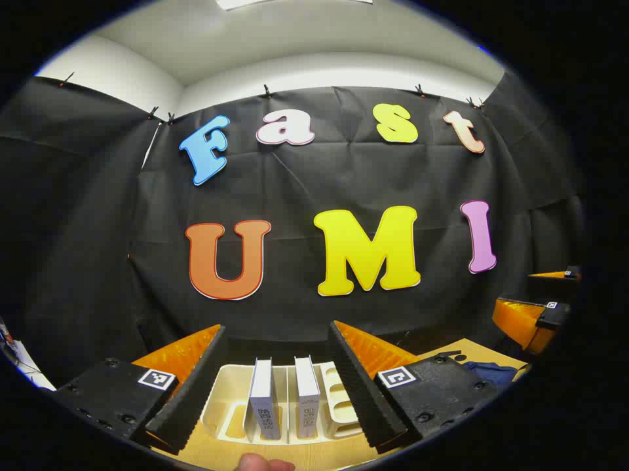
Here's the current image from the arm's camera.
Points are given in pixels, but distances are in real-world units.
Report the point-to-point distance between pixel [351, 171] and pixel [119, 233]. Roughly 907mm.
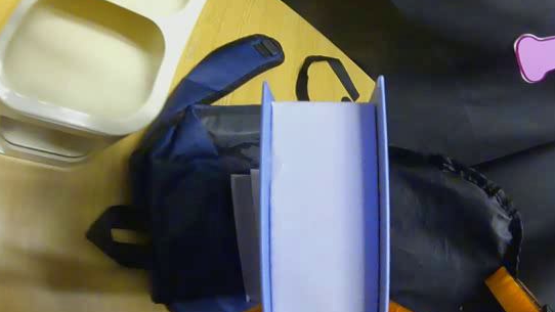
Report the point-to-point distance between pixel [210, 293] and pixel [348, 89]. Roughly 494mm.
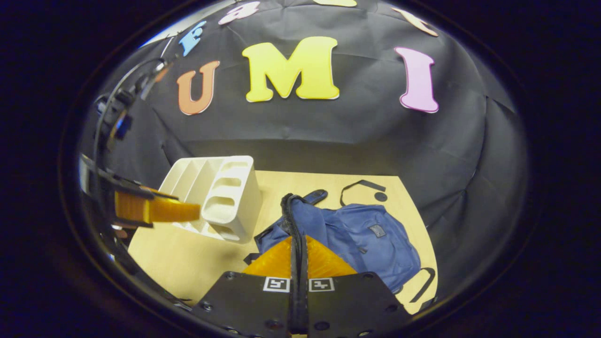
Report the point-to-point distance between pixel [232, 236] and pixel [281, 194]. Roughly 269mm.
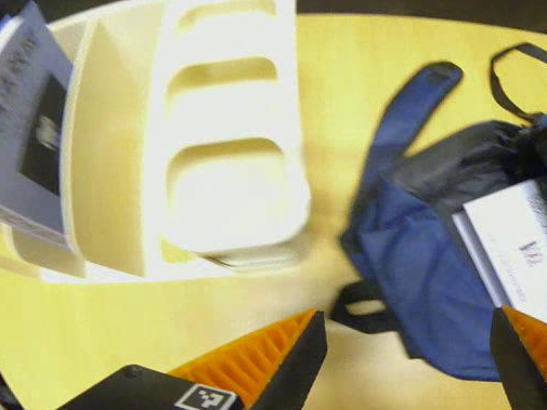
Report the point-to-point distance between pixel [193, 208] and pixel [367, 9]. Roughly 420mm.
